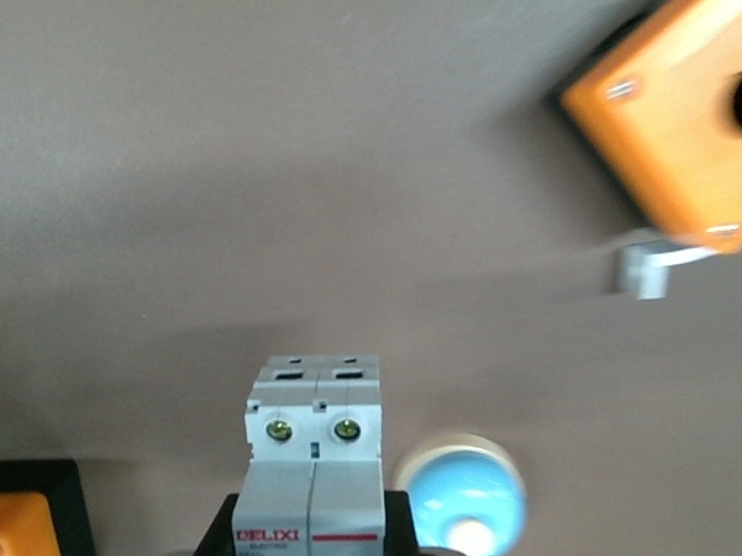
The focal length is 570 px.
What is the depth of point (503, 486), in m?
0.275
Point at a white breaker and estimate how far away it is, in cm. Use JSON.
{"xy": [308, 518], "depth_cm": 13.0}
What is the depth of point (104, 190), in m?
0.264
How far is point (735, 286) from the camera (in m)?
0.271
